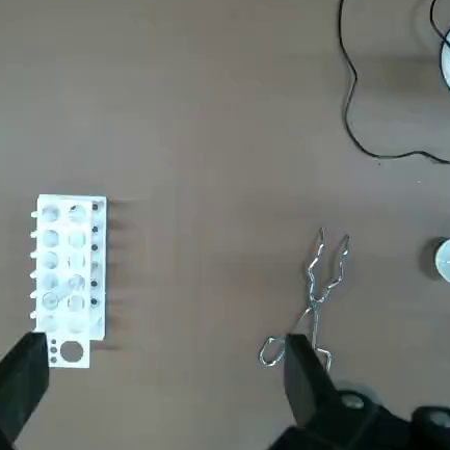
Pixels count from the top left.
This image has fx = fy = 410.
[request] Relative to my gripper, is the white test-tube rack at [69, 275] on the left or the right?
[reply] Left
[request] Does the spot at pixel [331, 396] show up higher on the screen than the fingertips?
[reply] No
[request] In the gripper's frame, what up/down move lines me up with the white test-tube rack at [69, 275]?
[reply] 8.2 cm down
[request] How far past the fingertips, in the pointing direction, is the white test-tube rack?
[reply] 35.2 cm
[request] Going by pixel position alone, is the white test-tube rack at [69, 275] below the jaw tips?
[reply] No
